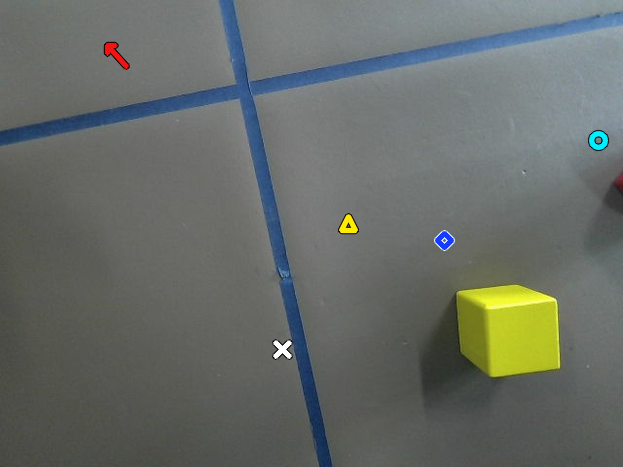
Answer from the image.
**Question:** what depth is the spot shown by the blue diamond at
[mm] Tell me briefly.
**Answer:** Approximately 335 millimeters.

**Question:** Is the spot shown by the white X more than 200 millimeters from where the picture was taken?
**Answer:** yes

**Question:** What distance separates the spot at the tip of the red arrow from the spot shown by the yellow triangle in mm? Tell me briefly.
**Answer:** My estimate is 206 millimeters.

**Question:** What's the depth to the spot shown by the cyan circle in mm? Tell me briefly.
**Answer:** I'd estimate 337 millimeters.

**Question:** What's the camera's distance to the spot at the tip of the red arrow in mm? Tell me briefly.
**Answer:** The camera is 308 millimeters from the spot at the tip of the red arrow.

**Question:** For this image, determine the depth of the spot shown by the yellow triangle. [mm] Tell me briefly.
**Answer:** Roughly 329 millimeters from the viewpoint.

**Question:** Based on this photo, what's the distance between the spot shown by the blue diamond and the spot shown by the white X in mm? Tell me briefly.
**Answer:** It's about 144 millimeters.

